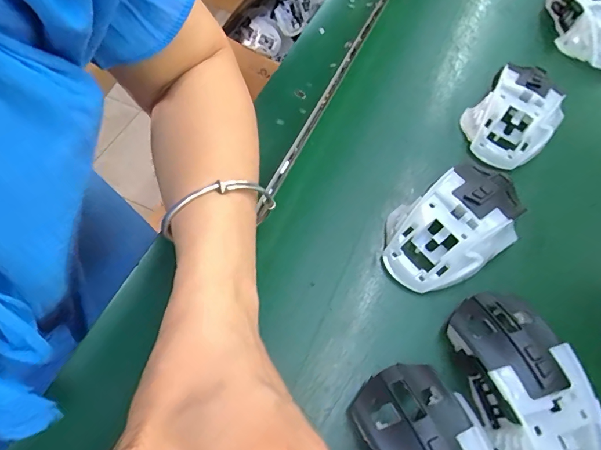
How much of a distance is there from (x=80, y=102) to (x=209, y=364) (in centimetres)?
13.4

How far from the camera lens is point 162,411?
0.139 m

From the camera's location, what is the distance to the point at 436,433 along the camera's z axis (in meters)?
0.197

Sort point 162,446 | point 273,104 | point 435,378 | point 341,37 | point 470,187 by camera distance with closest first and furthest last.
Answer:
point 162,446, point 435,378, point 470,187, point 273,104, point 341,37

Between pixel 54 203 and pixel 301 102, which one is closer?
pixel 54 203

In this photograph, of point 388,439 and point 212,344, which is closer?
point 212,344

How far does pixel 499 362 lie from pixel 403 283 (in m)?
0.072

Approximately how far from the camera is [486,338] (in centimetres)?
23.0

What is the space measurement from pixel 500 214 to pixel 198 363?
0.697 ft

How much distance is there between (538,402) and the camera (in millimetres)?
206

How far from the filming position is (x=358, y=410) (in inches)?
8.54

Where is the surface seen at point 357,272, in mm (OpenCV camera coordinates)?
(39, 33, 273)

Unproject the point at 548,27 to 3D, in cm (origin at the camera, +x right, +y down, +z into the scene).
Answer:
(26.3, -21.0, 42.2)

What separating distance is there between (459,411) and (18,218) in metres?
0.238

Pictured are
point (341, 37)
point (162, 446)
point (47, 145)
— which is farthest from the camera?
point (341, 37)

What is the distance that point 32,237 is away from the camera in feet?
0.627

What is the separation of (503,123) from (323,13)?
0.208 metres

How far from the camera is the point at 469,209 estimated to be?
25.7 centimetres

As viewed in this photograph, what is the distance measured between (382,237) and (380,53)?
2.216 feet

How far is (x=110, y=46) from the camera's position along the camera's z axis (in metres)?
0.214

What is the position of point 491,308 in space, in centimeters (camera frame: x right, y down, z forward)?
(11.8, 5.2, 24.5)

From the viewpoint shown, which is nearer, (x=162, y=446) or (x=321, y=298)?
(x=162, y=446)

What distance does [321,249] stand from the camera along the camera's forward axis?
0.937ft
